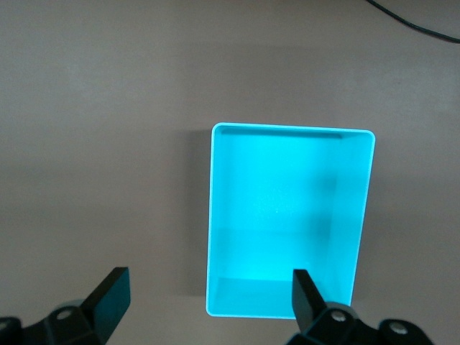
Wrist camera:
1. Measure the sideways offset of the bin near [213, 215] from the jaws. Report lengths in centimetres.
left by 1.6
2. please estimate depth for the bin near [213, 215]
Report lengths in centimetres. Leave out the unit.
43.7
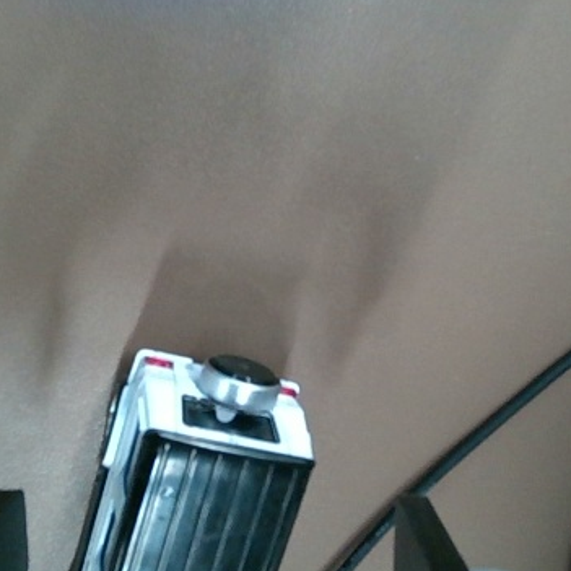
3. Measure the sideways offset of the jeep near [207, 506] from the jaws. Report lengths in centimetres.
left by 0.2
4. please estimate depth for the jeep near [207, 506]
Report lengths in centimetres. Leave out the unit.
15.6
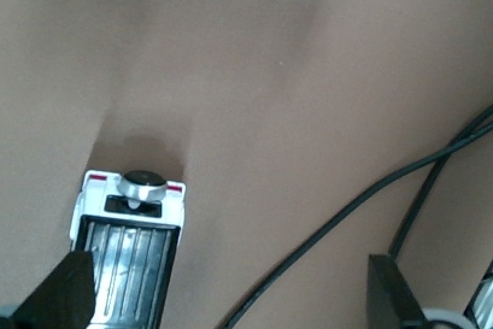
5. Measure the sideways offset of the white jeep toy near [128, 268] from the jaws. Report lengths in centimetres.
left by 5.5
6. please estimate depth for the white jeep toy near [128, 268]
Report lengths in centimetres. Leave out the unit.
22.3
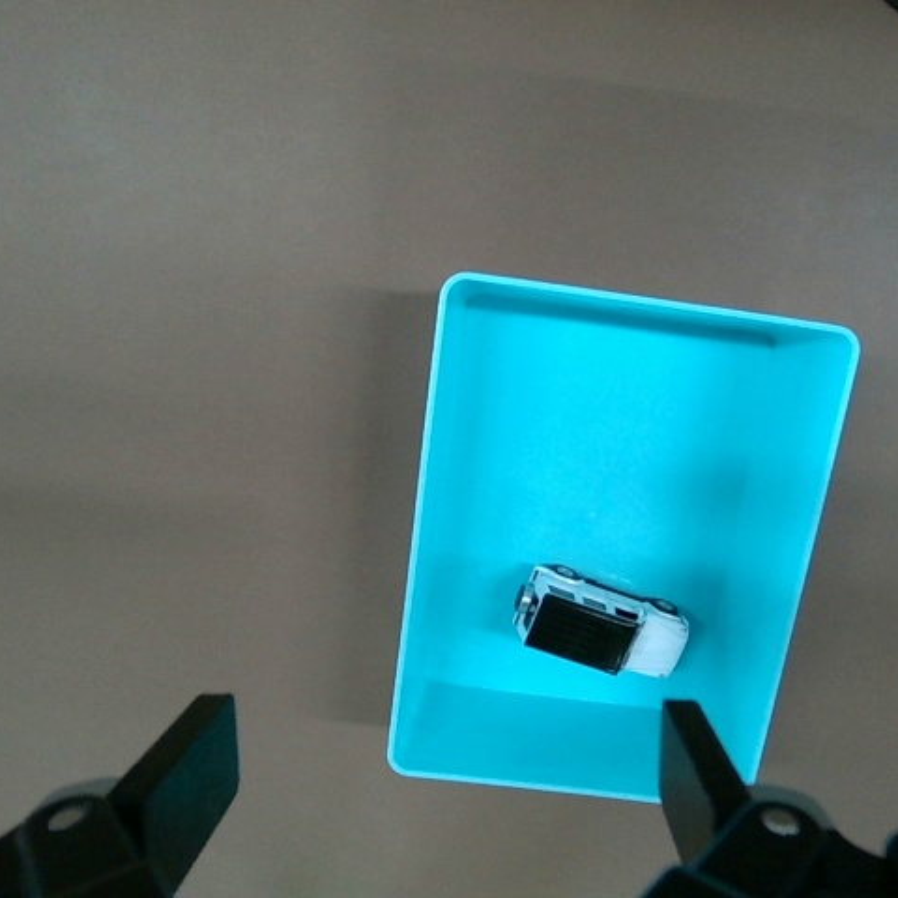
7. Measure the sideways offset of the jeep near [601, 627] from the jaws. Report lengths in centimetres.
right by 8.1
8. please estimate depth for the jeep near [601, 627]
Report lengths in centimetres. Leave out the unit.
48.8
